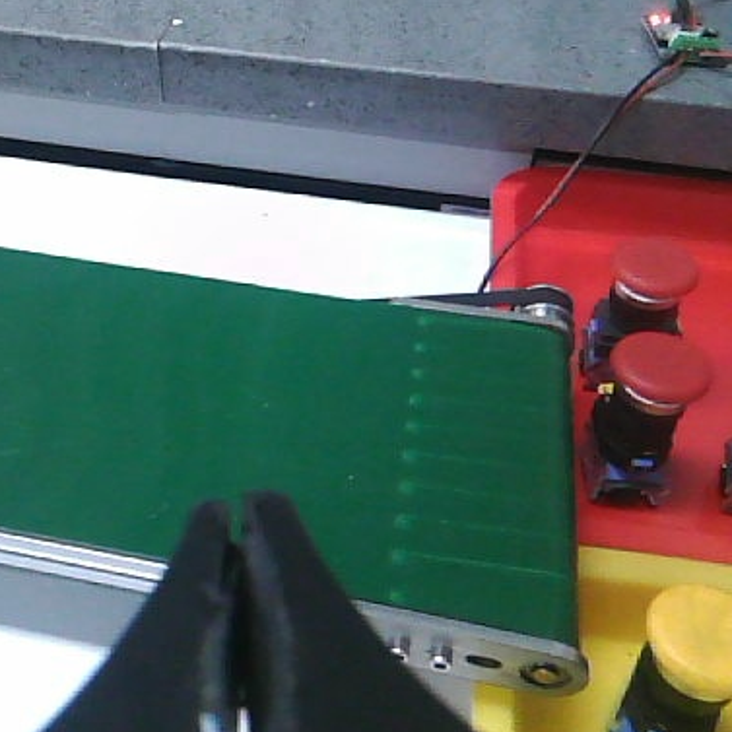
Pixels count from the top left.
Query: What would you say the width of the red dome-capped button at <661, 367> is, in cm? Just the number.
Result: 3.6
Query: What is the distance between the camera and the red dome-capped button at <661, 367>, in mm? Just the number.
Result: 385
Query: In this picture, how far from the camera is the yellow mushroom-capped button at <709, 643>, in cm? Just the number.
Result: 30.0
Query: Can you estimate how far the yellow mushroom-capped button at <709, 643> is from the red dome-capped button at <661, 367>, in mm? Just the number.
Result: 119
